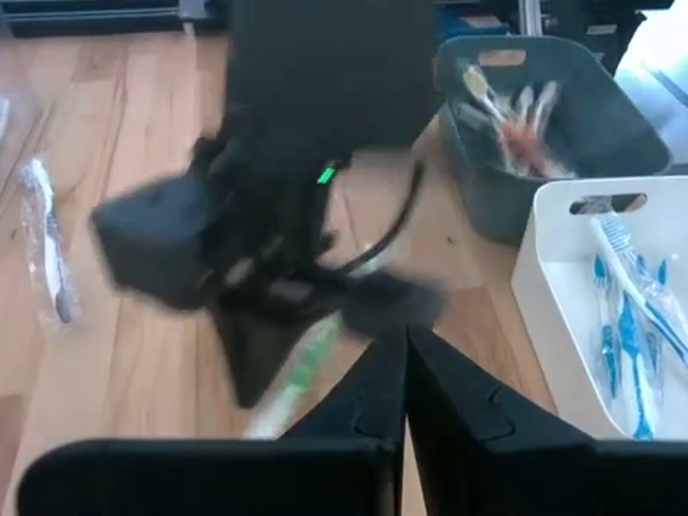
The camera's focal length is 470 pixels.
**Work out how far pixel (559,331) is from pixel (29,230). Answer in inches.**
about 16.0 inches

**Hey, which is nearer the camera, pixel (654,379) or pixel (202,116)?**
pixel (654,379)

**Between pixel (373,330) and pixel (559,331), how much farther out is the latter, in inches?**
about 3.0 inches

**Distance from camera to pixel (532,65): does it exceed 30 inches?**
no

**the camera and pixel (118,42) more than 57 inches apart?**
no

